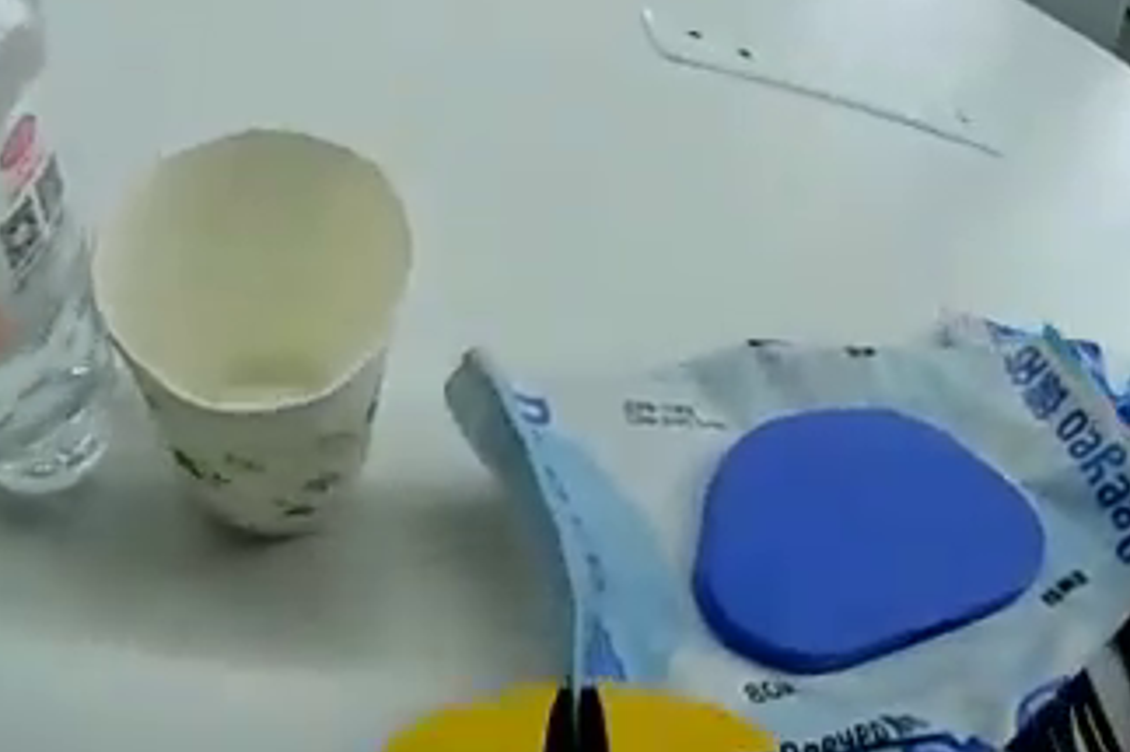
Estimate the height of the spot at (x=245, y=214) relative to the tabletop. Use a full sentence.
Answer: Measured up from the tabletop, the spot at (x=245, y=214) is at 6.4 cm.
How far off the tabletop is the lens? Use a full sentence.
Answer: The lens's height over the tabletop is 18.1 cm.
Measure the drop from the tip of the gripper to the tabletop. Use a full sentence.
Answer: The tool tip's height over the tabletop is 5.6 cm.
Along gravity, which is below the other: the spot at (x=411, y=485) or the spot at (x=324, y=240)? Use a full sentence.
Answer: Of the spot at (x=411, y=485) and the spot at (x=324, y=240), the spot at (x=411, y=485) is lower.
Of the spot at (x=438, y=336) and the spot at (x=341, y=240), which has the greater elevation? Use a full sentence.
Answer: Of the spot at (x=438, y=336) and the spot at (x=341, y=240), the spot at (x=341, y=240) is higher.
